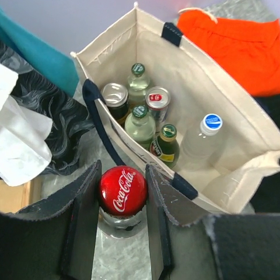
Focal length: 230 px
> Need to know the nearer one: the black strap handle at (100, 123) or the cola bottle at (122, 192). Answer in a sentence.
Between the black strap handle at (100, 123) and the cola bottle at (122, 192), the one more in the foreground is the cola bottle.
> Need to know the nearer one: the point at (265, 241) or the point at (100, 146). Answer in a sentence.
Between the point at (265, 241) and the point at (100, 146), the one more in the foreground is the point at (265, 241).
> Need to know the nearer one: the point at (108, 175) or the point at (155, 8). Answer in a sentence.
Between the point at (108, 175) and the point at (155, 8), the one more in the foreground is the point at (108, 175).
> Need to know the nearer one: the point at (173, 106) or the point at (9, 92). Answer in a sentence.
Between the point at (173, 106) and the point at (9, 92), the one more in the foreground is the point at (9, 92).
